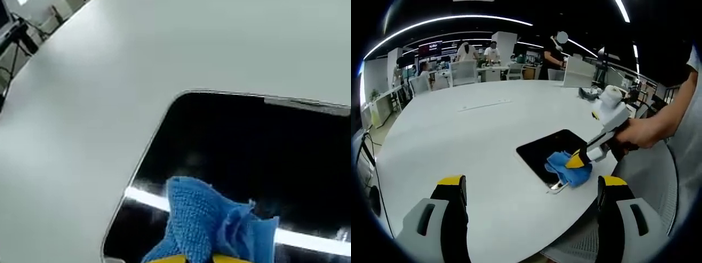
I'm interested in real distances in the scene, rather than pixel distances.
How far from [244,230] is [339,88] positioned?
143 millimetres

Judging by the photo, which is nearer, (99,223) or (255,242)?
(255,242)

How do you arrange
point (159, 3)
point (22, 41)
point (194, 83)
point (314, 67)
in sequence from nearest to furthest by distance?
point (314, 67)
point (194, 83)
point (159, 3)
point (22, 41)

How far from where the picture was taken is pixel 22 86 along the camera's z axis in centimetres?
47.6

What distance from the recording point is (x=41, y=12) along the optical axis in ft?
12.725

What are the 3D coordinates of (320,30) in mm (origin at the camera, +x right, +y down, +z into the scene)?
(156, -114, 211)

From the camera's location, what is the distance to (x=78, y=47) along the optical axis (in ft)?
1.432

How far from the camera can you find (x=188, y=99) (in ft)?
0.689

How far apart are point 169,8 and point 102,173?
30.7 centimetres

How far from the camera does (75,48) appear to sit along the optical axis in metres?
0.440

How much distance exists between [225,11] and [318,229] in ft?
0.963

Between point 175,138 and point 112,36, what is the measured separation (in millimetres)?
291

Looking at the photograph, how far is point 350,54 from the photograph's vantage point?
0.176 meters

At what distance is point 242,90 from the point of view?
195mm

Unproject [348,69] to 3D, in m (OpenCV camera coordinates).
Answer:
(0.151, -0.058, 0.167)

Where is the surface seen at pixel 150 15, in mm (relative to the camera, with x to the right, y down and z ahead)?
(-45, -204, 384)

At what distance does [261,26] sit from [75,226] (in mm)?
280

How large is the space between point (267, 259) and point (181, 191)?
5.8 centimetres

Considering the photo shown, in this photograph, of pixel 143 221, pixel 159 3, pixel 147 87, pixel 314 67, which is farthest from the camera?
pixel 159 3

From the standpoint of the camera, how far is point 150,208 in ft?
0.521

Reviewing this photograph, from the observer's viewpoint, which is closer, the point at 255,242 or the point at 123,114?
the point at 255,242

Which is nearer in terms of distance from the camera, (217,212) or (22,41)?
(217,212)

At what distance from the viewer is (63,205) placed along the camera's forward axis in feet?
0.642
